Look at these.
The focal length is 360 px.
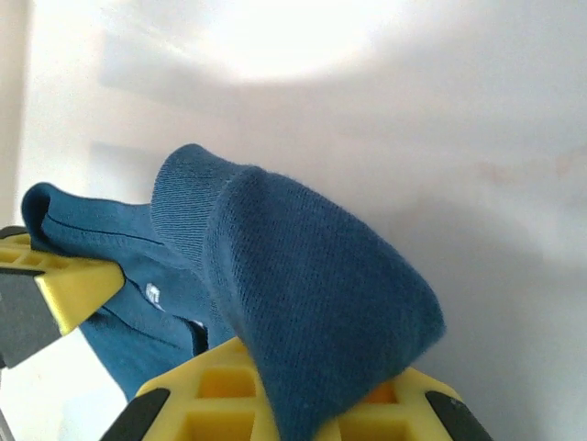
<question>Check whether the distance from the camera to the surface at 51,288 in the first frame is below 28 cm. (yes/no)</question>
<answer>yes</answer>
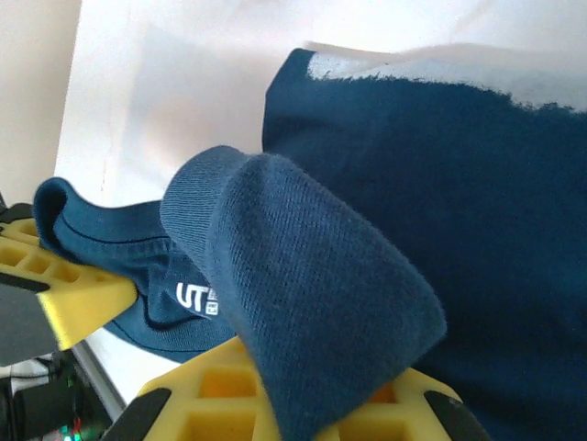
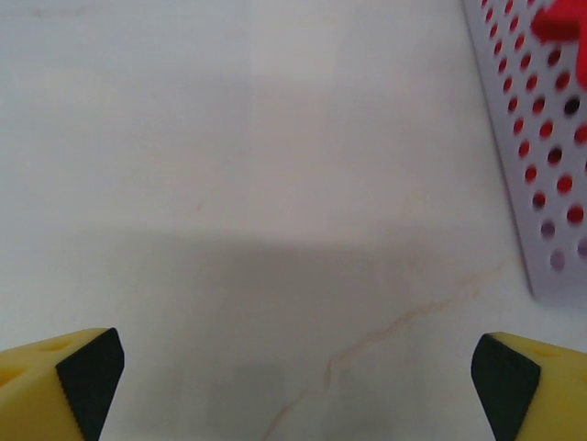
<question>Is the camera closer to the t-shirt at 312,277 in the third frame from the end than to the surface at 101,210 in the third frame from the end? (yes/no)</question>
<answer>yes</answer>
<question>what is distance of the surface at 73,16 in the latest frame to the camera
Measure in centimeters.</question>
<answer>21.4 cm</answer>
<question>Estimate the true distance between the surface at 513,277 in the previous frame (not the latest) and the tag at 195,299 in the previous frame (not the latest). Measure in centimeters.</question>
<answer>13.4 cm</answer>
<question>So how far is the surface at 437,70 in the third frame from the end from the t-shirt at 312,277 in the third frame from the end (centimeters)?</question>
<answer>13.5 cm</answer>
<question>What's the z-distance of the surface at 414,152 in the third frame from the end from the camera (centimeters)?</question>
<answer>16.4 cm</answer>
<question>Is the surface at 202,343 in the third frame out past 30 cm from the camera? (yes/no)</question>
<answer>no</answer>
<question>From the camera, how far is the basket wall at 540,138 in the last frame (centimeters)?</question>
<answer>16.9 cm</answer>
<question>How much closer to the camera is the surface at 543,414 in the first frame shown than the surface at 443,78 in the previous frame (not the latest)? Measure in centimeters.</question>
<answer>4.8 cm</answer>
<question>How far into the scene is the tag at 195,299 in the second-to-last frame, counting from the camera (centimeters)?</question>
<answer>15.7 cm</answer>
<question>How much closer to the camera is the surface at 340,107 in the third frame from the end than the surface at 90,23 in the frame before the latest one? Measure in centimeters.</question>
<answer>31.6 cm</answer>
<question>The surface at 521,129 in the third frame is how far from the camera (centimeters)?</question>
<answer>18.3 cm</answer>
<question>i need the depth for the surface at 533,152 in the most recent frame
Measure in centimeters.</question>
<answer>17.3 cm</answer>
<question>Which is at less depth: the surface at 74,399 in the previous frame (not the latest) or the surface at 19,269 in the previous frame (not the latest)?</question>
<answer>the surface at 19,269 in the previous frame (not the latest)</answer>
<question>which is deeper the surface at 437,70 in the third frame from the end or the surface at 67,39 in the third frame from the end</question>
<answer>the surface at 67,39 in the third frame from the end</answer>
